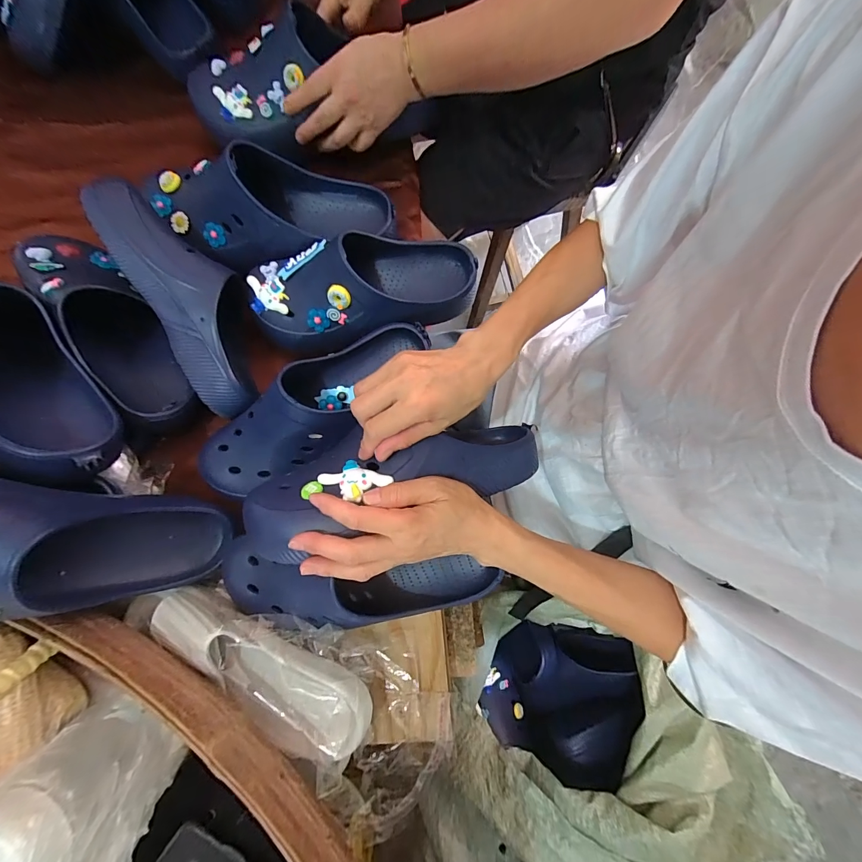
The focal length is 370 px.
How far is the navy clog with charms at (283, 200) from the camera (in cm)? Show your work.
Edge pixels: (142, 187), (394, 235)
Actual size ≈ 29.3 cm
Size in the image = √((394 − 142)² + (235 − 187)²) = 257 px
Distance = focal length × actual size ÷ size in the image = 370 × 29.3 ÷ 257 = 42.2 cm
